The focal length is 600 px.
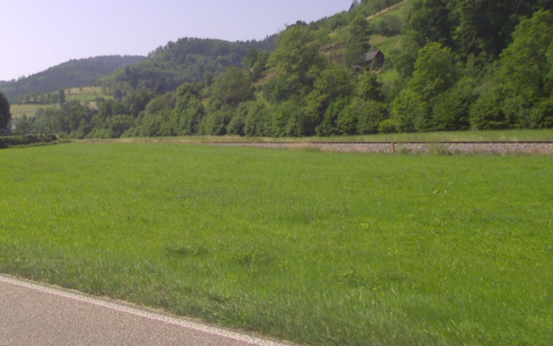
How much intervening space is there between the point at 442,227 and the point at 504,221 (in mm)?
1895

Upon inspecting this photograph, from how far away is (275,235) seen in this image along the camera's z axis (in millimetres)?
13184

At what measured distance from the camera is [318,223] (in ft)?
48.0

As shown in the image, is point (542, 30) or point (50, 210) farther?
point (542, 30)

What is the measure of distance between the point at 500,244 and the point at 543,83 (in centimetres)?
7914

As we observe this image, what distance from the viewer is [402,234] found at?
13.0 meters

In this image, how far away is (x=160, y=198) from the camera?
68.3 feet

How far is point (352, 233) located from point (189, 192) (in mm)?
10432

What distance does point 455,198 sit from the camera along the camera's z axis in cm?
1945

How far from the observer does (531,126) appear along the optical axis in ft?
271

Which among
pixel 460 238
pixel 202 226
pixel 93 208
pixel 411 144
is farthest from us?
pixel 411 144

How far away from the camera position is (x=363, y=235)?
12.9m

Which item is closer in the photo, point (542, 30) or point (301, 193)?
point (301, 193)

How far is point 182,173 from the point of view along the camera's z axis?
33.7 meters

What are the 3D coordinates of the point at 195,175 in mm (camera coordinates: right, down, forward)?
(-4429, 140, 32207)

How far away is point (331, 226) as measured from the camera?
14171 millimetres

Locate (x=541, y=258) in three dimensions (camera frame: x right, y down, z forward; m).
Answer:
(4.17, 1.31, 10.83)

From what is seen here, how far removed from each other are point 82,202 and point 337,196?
8.98 meters

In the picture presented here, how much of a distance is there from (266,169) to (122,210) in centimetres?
1735

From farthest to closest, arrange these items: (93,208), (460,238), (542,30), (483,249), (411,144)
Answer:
1. (542,30)
2. (411,144)
3. (93,208)
4. (460,238)
5. (483,249)

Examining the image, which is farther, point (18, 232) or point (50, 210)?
point (50, 210)

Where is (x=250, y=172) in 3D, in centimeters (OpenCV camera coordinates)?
(-149, -3, 3319)

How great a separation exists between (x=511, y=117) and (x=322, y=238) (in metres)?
78.1
